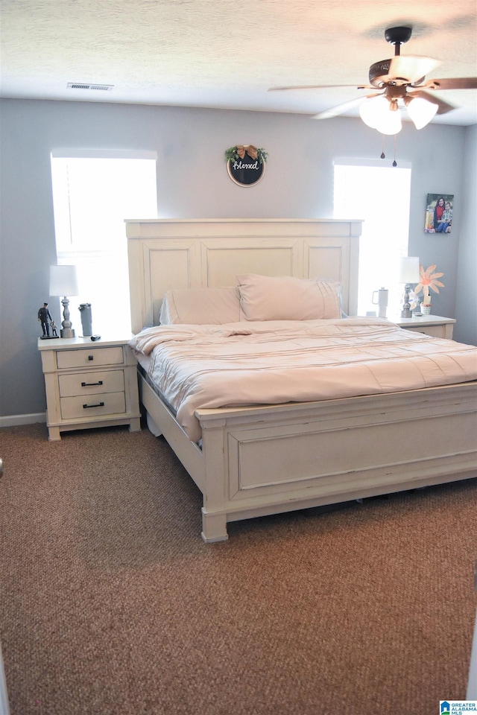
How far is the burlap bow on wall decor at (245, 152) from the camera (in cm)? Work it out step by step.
Endpoints: (225, 153), (268, 154)
Physical size ≈ 34.2 cm
Size in pixels = √((268 - 225)² + (154 - 153)²) = 43 px
Focal length ≈ 550 px
Distance from the camera = focal length × physical size / size in pixels = 550 × 34.2 / 43 = 437.4 cm
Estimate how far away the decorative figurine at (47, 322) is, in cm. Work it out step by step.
Endpoints: (44, 302), (53, 337)
Physical size ≈ 25.8 cm
Size in pixels = √((53 - 44)² + (337 - 302)²) = 36 px
Distance from the camera = focal length × physical size / size in pixels = 550 × 25.8 / 36 = 394.2 cm
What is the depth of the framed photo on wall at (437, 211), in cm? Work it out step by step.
Endpoints: (438, 193), (438, 233)
Physical size ≈ 37.3 cm
Size in pixels = 233 - 193 = 40 px
Distance from the camera = focal length × physical size / size in pixels = 550 × 37.3 / 40 = 512.9 cm
